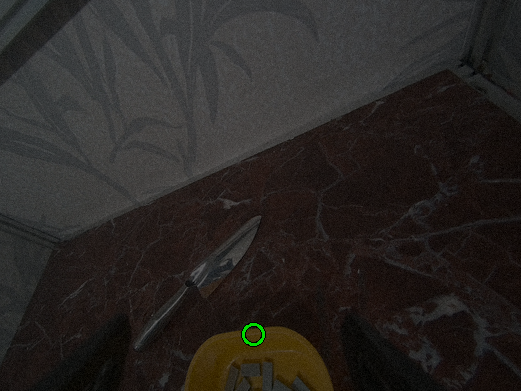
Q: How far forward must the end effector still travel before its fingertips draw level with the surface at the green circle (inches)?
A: about 3.8 inches
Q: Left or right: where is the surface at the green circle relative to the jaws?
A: right
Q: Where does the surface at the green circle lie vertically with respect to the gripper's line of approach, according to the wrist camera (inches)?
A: down 6.2 inches
